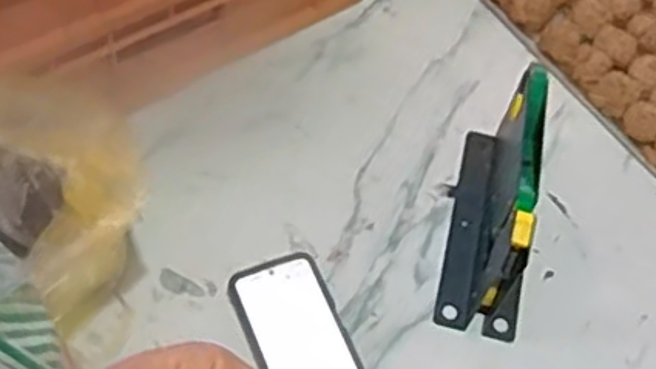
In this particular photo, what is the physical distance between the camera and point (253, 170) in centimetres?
83.5

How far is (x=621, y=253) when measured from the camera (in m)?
0.82

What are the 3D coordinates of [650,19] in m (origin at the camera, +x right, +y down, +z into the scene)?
(0.354, -0.181, 0.966)

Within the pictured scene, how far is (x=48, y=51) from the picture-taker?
0.74 meters

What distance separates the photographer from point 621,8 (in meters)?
0.97

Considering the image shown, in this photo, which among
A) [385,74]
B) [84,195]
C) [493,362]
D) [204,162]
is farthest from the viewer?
[385,74]

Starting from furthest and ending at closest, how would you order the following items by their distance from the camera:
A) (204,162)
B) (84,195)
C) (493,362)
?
(204,162) > (493,362) > (84,195)

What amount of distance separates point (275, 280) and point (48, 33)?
0.923ft

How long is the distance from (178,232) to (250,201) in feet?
0.24

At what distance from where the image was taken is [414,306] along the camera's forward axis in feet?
2.53

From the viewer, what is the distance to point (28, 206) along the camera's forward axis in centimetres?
73.8

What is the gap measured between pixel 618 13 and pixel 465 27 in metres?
0.17

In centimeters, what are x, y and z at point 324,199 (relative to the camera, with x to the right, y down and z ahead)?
(-0.3, 1.5, 82.4)

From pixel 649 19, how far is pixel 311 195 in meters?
0.44

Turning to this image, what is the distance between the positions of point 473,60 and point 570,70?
103 mm

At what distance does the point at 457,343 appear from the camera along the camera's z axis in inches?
29.93

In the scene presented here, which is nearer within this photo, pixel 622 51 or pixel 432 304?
pixel 432 304

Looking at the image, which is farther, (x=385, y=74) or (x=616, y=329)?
(x=385, y=74)

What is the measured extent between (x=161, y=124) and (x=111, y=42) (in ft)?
0.33

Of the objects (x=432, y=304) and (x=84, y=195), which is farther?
(x=432, y=304)

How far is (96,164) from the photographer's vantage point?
60.7 cm

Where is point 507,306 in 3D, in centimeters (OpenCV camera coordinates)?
(16.1, 11.0, 78.4)

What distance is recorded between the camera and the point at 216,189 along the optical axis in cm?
81.3
